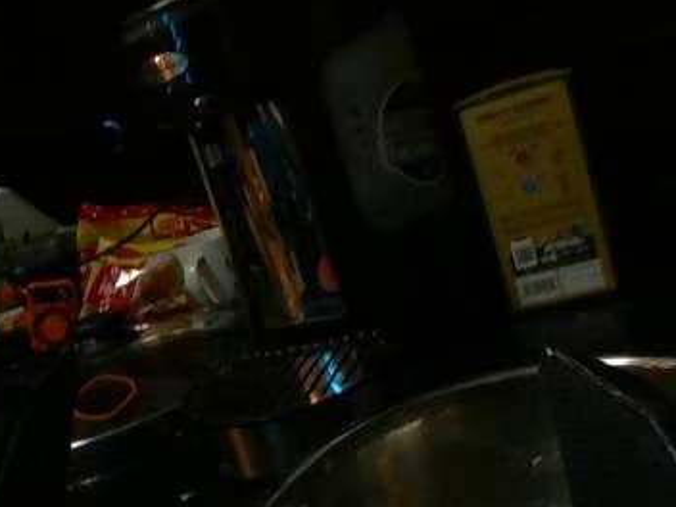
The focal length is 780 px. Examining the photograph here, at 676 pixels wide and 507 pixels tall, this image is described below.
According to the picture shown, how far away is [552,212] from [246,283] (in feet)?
0.64

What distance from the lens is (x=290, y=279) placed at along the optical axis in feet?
1.56

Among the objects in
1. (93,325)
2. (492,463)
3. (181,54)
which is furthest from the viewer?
(93,325)

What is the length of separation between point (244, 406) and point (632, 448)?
0.34 m

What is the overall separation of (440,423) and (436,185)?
0.26m

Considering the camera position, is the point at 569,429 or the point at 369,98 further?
the point at 369,98

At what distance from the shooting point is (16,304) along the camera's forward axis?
2.664ft

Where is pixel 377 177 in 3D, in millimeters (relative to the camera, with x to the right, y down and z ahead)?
(22, -45, 464)

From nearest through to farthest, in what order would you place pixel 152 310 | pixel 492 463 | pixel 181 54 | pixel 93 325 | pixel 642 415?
1. pixel 642 415
2. pixel 492 463
3. pixel 181 54
4. pixel 93 325
5. pixel 152 310

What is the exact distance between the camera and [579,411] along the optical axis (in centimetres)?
10.0

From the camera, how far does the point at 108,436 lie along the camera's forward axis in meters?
0.48

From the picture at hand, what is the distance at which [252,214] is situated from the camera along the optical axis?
47.3 centimetres

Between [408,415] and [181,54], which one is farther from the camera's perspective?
[181,54]

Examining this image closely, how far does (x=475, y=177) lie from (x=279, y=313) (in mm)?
151

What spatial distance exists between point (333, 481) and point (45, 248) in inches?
25.98

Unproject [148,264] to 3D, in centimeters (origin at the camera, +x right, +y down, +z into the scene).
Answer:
(-19.2, 1.0, 77.1)

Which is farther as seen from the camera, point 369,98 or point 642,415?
point 369,98

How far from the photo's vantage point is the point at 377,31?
0.47 metres

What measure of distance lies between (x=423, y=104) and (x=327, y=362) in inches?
6.72

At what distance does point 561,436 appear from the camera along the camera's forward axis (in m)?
0.10

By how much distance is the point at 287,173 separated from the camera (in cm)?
45.5

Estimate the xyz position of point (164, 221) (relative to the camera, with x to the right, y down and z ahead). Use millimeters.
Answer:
(-180, -34, 789)

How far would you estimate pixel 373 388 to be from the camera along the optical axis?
1.311ft
